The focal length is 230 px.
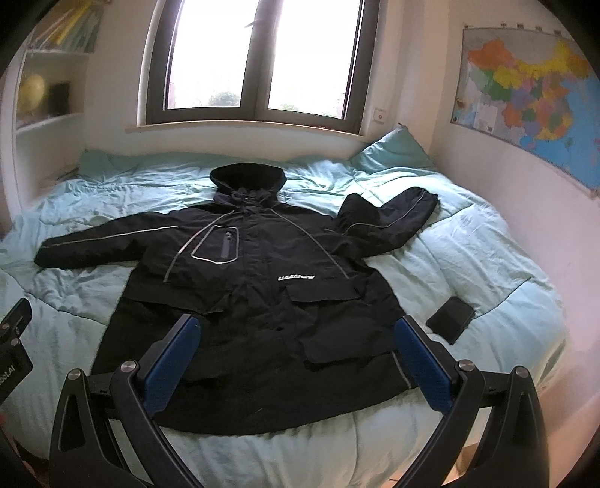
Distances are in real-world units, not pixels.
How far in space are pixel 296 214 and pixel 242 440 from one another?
1.950 feet

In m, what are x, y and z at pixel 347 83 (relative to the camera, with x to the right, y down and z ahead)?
(0.262, -0.909, 1.008)

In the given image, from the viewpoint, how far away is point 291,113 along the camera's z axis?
3.426ft

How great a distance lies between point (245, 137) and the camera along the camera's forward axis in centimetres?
97.4

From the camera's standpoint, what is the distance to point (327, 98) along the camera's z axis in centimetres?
105.6

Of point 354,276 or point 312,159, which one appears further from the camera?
point 312,159

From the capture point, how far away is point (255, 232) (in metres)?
0.58

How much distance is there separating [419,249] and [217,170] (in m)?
0.68

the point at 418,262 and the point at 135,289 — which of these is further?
the point at 418,262

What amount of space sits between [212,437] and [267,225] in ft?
1.67

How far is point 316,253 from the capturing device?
0.53m

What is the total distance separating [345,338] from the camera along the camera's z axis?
32.3 cm

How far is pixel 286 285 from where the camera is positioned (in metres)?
0.41

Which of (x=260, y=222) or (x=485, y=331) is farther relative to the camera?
(x=260, y=222)

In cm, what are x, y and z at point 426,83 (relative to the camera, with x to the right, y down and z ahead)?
(63.3, -83.2, 79.6)

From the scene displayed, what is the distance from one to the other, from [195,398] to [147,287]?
220 mm

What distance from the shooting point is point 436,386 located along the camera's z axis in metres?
0.06

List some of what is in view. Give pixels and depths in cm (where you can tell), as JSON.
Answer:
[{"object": "large black hooded coat", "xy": [255, 293], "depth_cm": 39.9}, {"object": "map", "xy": [525, 94]}, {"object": "window", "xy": [259, 60]}, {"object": "light blue duvet", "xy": [468, 262], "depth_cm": 48.2}]
